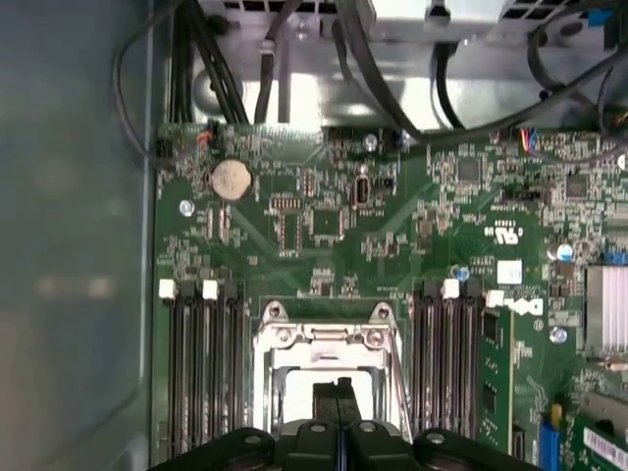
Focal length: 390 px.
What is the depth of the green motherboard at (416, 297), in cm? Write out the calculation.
True size: about 22.7 cm
Edge pixels: (155, 293), (621, 301)
Size in the image = sqrt((621 - 155)^2 + (301 - 293)^2) = 466 px
Depth = focal length * true size / size in the image = 390 * 22.7 / 466 = 19.0 cm
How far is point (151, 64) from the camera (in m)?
0.195
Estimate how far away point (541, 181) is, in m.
0.204
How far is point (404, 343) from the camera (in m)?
0.200
